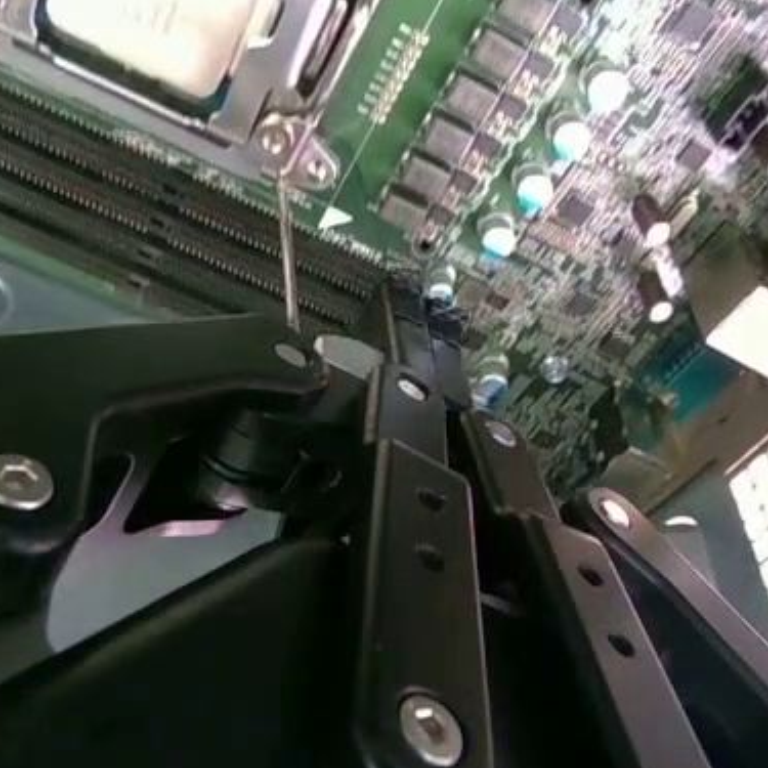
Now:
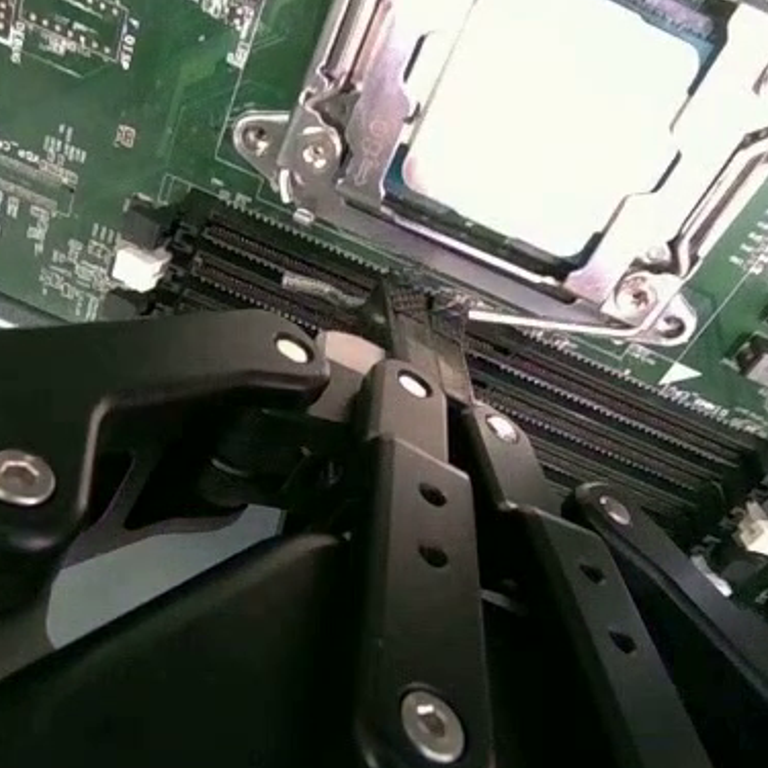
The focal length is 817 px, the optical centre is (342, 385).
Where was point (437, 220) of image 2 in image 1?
[91, 61]
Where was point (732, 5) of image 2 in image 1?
out of view
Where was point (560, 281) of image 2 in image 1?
[205, 123]
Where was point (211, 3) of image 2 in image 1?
out of view
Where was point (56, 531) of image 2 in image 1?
on the gripper
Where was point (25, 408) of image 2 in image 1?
on the gripper
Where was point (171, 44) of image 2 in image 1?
out of view
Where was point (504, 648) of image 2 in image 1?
on the gripper
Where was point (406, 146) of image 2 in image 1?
out of view
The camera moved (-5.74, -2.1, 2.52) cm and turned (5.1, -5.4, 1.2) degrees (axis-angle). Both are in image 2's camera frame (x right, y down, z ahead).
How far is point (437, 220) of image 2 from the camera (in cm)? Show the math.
Same point in image 1: (91, 61)
Lens distortion: small
Corrected for the turn = (91, 61) rotated by (-5.1, 5.4, -1.2) degrees = (174, 153)
Shift in x = 174 − 437 = -263 px
Pixels from centre = 174 − 342 = -168 px
Depth = (focal length × move right − pixels from centre × move ahead) / shift = (817 × (-5.74) − (-168) × 2.52) / (-263) = (-4689.58 − (-423.36)) / (-263) = -4266.22 / (-263) = 16.2 cm
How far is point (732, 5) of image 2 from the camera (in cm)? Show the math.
Same point in image 1: out of view, so can't triangulate
Depth by eye ≈ 13.1 cm
